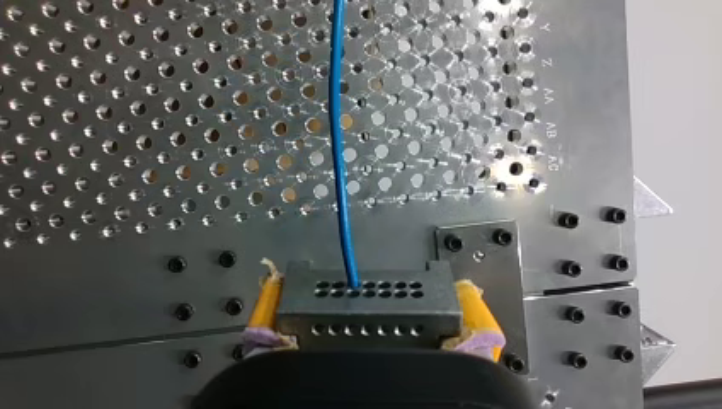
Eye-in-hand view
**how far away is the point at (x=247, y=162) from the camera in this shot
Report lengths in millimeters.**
Around 309 mm

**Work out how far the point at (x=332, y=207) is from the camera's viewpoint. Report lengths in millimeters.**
Around 313 mm

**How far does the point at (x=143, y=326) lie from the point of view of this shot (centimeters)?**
Around 31.9 cm

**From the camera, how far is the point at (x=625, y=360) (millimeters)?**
Around 328 mm

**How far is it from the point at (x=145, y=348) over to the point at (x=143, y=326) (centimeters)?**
Around 1.4 cm

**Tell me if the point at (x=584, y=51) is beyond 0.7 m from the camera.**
No

